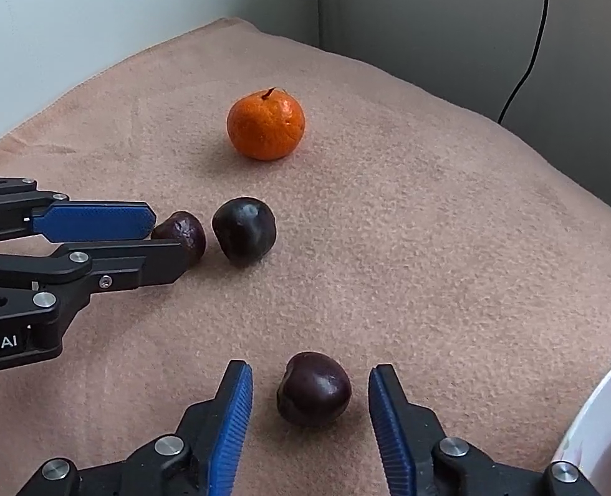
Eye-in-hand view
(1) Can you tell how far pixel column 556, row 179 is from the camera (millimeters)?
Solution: 189 mm
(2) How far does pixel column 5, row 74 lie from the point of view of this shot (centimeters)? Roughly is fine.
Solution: 21 cm
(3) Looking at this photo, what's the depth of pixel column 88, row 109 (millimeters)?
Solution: 255 mm
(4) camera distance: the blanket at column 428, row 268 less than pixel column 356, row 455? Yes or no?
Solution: no
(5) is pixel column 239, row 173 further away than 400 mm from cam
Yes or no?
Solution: no
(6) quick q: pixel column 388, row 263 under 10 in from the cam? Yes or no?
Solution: yes
